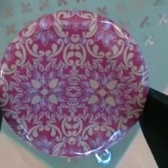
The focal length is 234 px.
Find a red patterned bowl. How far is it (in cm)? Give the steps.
Location: (72, 84)
Opposite edges: (12, 41), (134, 126)
Apparent size = √((134 − 12)² + (126 − 41)²) = 149 px
Actual size ≈ 5.9 cm
Distance from the camera = focal length × actual size / apparent size = 234 × 5.9 / 149 = 9.3 cm
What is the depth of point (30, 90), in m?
0.091
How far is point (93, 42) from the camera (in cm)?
8.7
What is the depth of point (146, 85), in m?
0.090
